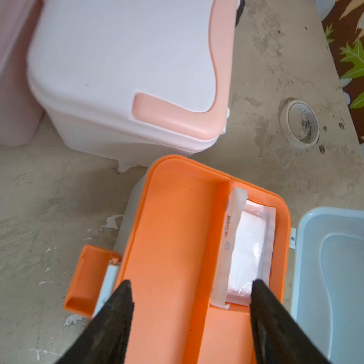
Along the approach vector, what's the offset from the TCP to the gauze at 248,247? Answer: 10.7 centimetres along the approach axis.
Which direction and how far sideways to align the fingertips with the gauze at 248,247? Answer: Should be 5.8 centimetres to the right.
